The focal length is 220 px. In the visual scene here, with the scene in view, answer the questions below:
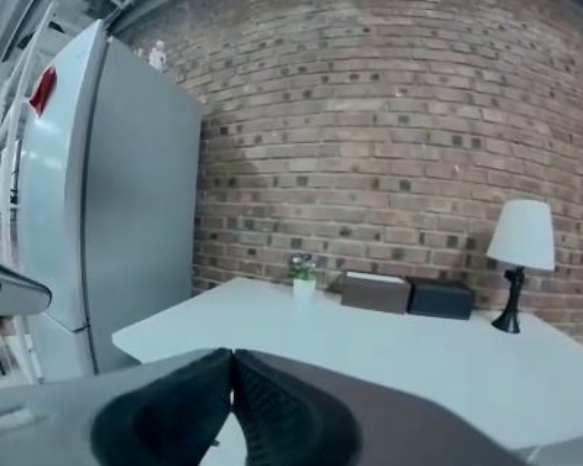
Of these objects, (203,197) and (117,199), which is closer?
(117,199)

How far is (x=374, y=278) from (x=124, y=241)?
2.544ft

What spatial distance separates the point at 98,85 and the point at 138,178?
289 mm

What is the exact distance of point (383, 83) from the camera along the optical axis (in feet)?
2.476

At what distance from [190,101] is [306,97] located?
1.512 ft

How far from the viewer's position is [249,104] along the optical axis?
0.865 m

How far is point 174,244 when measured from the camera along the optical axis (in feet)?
2.466

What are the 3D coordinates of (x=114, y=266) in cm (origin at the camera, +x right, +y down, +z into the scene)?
(-48.5, 9.4, 48.3)

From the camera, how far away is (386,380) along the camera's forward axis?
13.58 inches

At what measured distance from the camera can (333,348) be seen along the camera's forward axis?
0.441m

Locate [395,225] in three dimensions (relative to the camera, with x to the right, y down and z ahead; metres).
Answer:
(0.363, -0.026, 0.775)

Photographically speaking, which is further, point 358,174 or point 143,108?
point 358,174

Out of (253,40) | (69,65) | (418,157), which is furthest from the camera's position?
(253,40)

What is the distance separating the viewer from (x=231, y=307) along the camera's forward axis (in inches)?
22.72

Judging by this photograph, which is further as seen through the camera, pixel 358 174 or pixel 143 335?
pixel 358 174

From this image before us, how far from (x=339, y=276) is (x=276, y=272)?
0.784 feet

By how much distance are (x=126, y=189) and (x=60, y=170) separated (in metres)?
0.191

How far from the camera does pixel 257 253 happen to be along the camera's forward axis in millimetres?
882

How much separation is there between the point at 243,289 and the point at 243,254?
0.193m

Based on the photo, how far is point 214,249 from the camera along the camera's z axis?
3.034 ft

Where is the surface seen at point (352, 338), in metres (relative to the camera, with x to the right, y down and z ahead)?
(0.149, 0.239, 0.493)

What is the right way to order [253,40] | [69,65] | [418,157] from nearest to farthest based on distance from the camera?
[69,65] → [418,157] → [253,40]

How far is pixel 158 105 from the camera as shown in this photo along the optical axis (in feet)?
1.929
